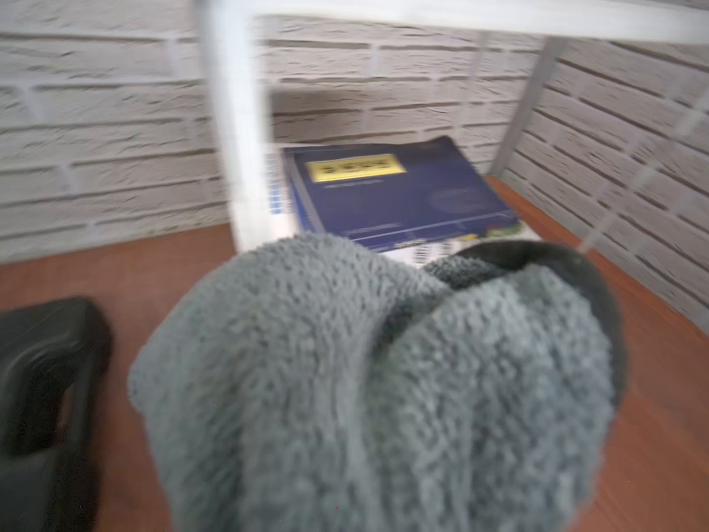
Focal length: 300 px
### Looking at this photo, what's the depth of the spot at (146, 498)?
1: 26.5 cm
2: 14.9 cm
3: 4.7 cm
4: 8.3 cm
1

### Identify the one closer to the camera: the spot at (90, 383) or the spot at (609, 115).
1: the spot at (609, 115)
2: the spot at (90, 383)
2

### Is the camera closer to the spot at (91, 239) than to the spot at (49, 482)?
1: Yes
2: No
2

